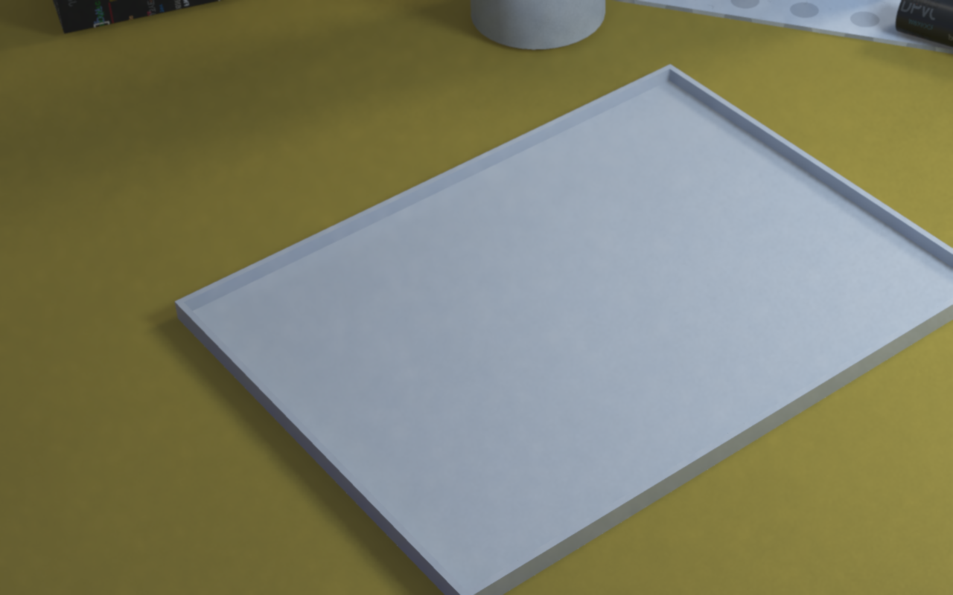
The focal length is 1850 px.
Q: Please determine whether the spot at x=287, y=295 is closer to the camera than the spot at x=499, y=554.
A: No.
Q: Which is farther out, the spot at x=636, y=90 or the spot at x=95, y=408?
A: The spot at x=636, y=90.
Q: From where this photo was taken, how far away is the spot at x=273, y=326 in cm?
A: About 86 cm.
Q: Estimate the true distance between the spot at x=273, y=326 and the spot at x=750, y=181. (in cm)
A: About 25 cm.
Q: The spot at x=479, y=245 — depth in cm?
A: About 89 cm.
Q: distance from camera to the spot at x=750, y=181 in cm?
A: About 93 cm.
